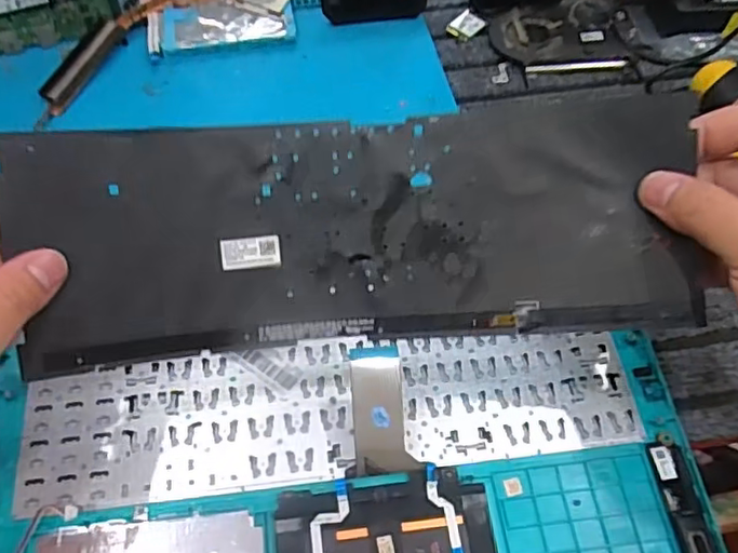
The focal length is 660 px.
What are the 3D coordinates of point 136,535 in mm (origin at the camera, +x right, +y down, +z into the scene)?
(-113, 126, 319)

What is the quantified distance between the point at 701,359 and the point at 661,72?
0.733ft

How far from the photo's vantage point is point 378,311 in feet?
1.088

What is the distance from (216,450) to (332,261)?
11.5 cm

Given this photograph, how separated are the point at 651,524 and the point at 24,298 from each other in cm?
30.7

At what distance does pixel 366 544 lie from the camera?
0.318m

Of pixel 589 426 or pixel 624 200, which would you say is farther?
pixel 589 426

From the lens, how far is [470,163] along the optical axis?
0.324 meters

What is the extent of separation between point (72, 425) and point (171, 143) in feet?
0.520

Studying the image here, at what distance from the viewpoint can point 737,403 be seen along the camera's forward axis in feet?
1.188

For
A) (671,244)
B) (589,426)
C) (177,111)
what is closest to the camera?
(671,244)

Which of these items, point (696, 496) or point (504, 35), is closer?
point (696, 496)

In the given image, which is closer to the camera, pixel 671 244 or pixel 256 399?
pixel 671 244

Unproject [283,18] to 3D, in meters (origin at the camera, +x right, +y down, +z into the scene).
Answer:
(-0.066, -0.199, 0.511)

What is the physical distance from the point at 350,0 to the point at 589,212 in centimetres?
29.4

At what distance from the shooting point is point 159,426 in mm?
345

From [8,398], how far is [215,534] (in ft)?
0.447

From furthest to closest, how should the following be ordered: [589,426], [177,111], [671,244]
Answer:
[177,111], [589,426], [671,244]

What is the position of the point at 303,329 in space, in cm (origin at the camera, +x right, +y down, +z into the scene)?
(-3.3, 2.7, 33.2)

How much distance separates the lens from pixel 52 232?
0.290 m

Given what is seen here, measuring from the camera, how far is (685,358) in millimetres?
375

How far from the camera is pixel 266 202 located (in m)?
0.322

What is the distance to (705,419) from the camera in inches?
14.03
